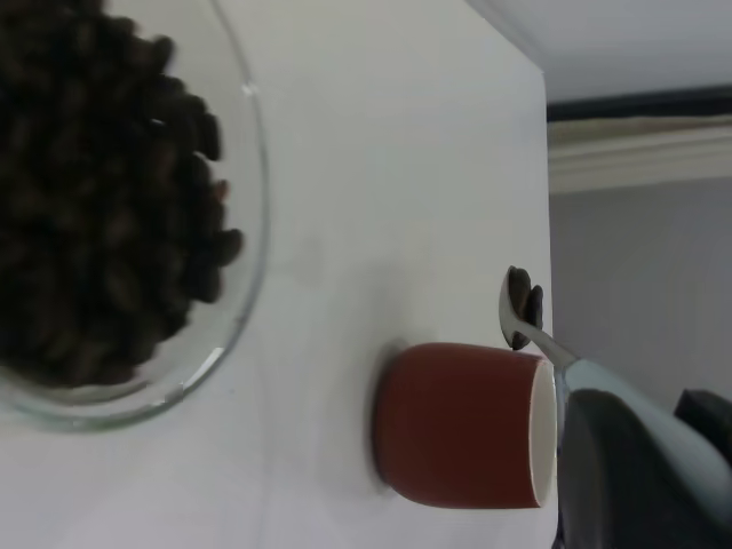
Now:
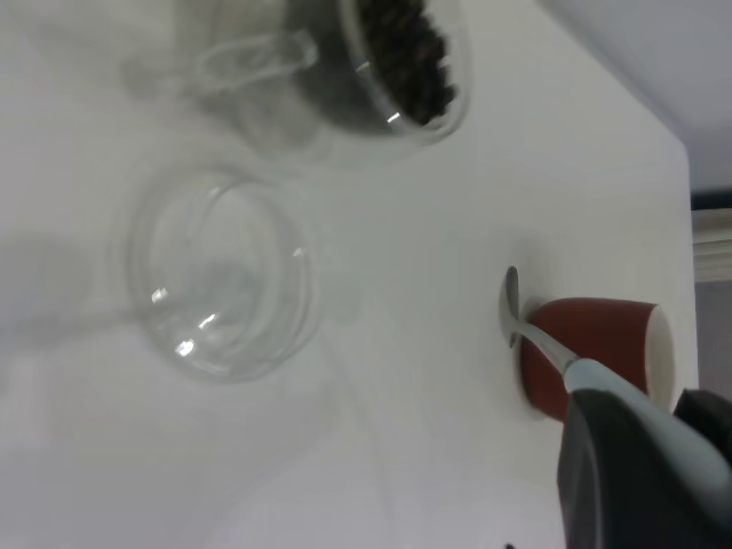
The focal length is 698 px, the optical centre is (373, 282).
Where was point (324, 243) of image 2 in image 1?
[21, 474]
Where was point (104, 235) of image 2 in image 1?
out of view
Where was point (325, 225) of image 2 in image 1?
[20, 442]
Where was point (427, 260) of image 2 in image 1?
[227, 389]
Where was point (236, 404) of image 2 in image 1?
out of view
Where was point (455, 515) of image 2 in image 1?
out of view
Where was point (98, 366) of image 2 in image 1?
out of view
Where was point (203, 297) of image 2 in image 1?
out of view
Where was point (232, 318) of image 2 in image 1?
out of view
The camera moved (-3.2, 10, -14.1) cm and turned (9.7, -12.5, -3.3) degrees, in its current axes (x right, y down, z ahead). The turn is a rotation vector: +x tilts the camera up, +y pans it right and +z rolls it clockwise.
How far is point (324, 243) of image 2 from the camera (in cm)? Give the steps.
In image 1: (21, 474)
Lens distortion: small
Without the rotation = (21, 474) rotated by (-9.7, 12.5, 3.3) degrees = (168, 570)
Disparity in y = 570 − 243 = 327 px
Pixels from centre = 570 − 282 = 288 px
Depth = (focal length × move down − pixels from centre × move ahead) / disparity = (698 × 10 − 288 × (-14.1)) / 327 = (6980 − (-4060.8)) / 327 = 11040.8 / 327 = 33.8 cm
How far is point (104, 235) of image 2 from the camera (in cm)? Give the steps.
In image 1: out of view, so can't triangulate
Depth by eye ≈ 24.4 cm
